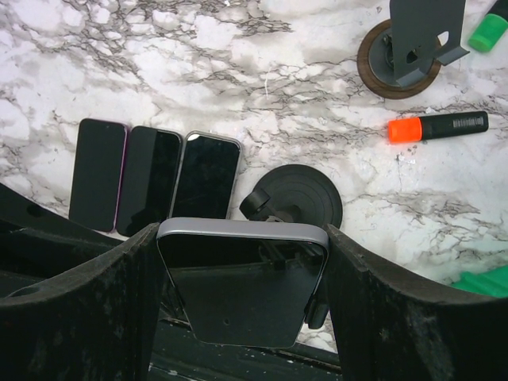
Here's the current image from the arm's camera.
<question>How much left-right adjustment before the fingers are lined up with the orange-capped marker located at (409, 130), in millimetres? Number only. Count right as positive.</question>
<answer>180</answer>
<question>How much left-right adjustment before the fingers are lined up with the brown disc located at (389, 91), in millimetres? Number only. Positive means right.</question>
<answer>161</answer>
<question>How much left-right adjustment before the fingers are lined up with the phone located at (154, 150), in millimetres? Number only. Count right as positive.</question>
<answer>-123</answer>
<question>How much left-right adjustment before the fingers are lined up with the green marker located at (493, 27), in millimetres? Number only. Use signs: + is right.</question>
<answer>264</answer>
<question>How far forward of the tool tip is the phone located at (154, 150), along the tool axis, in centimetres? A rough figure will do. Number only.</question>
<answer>22</answer>
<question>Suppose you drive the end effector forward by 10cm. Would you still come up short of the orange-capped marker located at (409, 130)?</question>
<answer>Yes.</answer>
